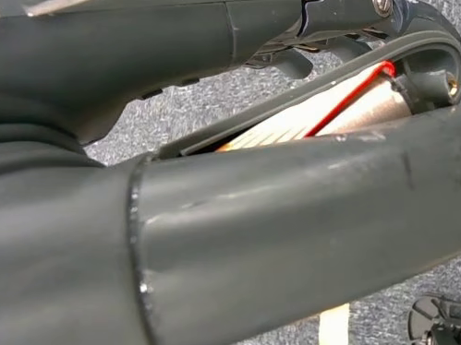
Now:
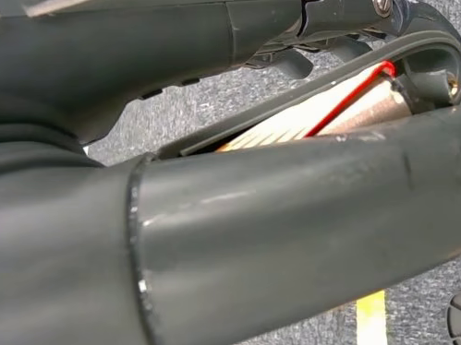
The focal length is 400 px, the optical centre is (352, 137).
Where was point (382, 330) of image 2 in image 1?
[345, 328]
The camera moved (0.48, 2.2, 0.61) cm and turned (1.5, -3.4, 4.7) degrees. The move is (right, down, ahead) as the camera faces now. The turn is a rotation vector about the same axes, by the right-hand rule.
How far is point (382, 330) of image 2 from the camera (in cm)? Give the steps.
Match in image 1: (345, 328)
Lens distortion: small
Without the rotation = (345, 328) rotated by (-1.5, 3.4, -4.7) degrees = (385, 340)
Shift in y = 340 - 330 = 10 px
Pixels from centre = 340 - 137 = 203 px
Depth = (focal length · move down - pixels from centre · move ahead) / shift = (400 · 2.2 - 203 · 0.61) / 10 = (880 - 123.83) / 10 = 756.17 / 10 = 75.6 cm
